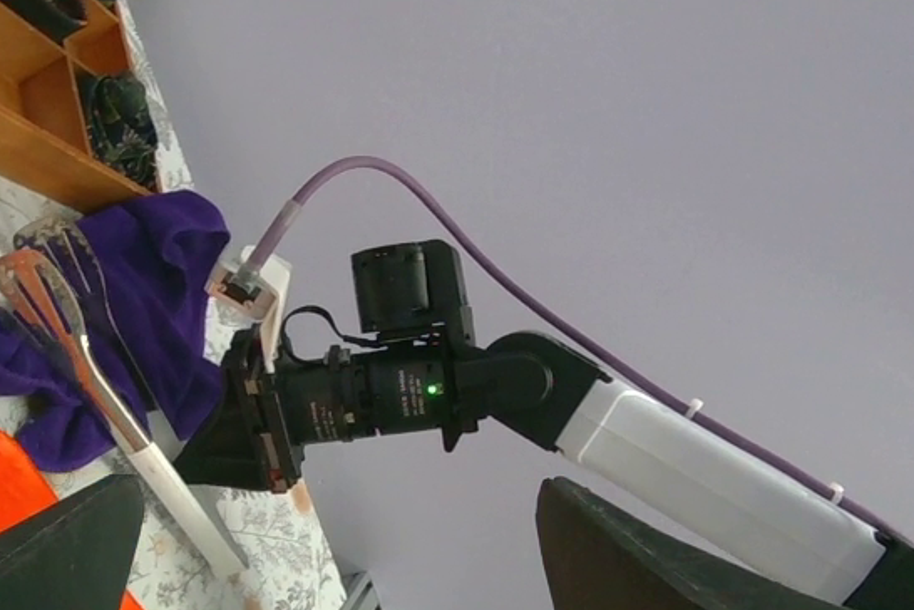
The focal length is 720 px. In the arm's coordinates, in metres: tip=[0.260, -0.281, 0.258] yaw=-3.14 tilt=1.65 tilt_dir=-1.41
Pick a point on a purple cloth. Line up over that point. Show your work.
Purple cloth: pixel (156, 238)
Going straight down, the gripper lands: left of the image
Error right in the image ≈ 0.059 m
Error up in the image ≈ 0.375 m
Image right, in the arm's axes = (cos(yaw), sin(yaw)) = (cos(-3.14), sin(-3.14)) = (-1.000, -0.002)
Image up, in the arm's axes = (-sin(yaw), cos(yaw)) = (0.002, -1.000)
Move = error right * image right + error up * image up = 0.059 * (-1.000, -0.002) + 0.375 * (0.002, -1.000) = (-0.058, -0.375) m
New position = tip + move = (0.260, -0.281) + (-0.058, -0.375) = (0.202, -0.656) m
Length of the move = sqrt((-0.058)^2 + (-0.375)^2) = 0.379 m
Lined up already (within 0.02 m)? 0.379 >= 0.02, so no
